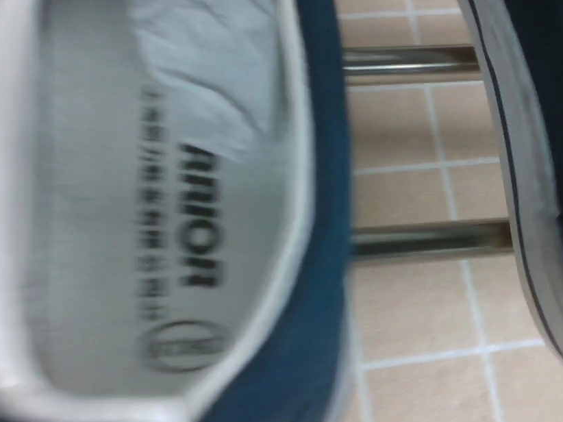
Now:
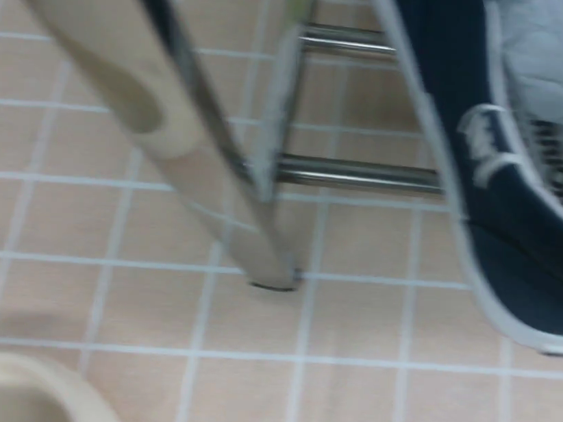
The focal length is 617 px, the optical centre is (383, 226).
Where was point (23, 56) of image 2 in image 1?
out of view
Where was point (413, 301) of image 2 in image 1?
hidden
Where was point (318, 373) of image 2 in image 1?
out of view
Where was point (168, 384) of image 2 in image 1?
out of view
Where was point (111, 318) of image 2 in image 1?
out of view
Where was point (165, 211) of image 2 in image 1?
out of view
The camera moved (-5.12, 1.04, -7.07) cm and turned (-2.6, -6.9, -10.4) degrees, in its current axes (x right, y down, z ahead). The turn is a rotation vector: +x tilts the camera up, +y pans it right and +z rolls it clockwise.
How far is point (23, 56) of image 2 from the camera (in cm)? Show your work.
Same point in image 1: out of view, so can't triangulate
Depth: about 32.7 cm
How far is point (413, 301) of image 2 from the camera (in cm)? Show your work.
Same point in image 1: hidden, so can't triangulate
Depth: about 29.5 cm
